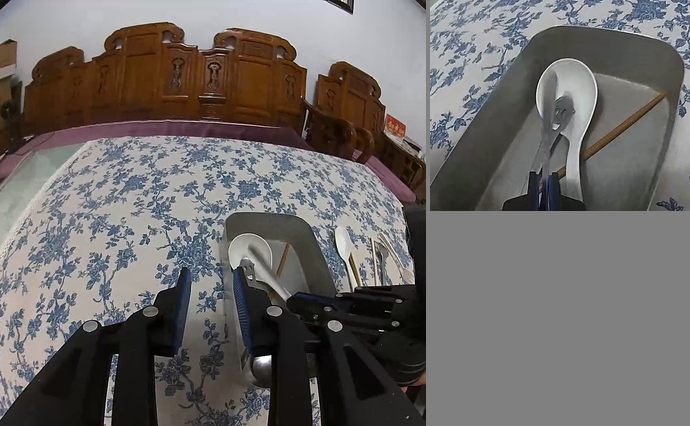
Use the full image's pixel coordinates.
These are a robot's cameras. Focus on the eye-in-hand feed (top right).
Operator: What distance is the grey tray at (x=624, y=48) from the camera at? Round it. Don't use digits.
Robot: eighteen centimetres
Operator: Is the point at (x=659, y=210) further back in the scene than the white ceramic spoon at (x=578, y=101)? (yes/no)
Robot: no
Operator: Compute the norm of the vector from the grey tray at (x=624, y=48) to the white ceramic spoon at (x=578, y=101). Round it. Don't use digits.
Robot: six centimetres
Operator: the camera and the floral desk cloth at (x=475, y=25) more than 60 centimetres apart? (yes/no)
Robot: no
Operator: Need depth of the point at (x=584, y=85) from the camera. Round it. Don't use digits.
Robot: nineteen centimetres
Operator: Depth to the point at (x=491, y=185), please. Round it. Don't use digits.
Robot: eighteen centimetres
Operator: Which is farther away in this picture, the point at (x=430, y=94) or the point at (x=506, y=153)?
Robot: the point at (x=430, y=94)
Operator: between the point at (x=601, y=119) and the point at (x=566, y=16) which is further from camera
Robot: the point at (x=566, y=16)
